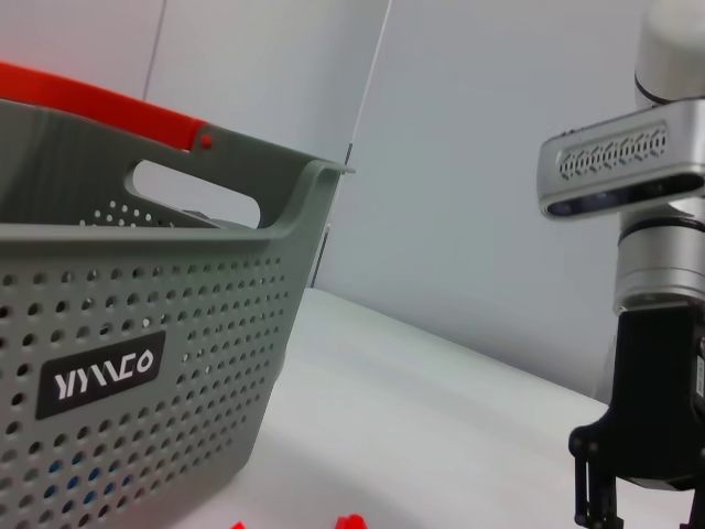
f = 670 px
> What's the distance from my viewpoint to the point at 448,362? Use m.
0.771
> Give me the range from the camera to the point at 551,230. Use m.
0.818
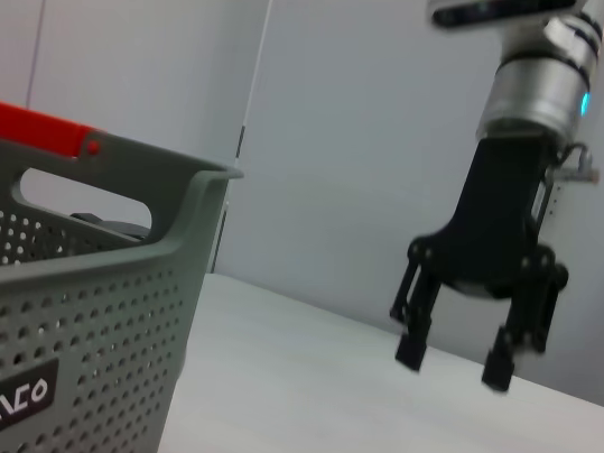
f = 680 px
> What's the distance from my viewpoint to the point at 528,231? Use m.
0.373
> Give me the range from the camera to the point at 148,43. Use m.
0.680
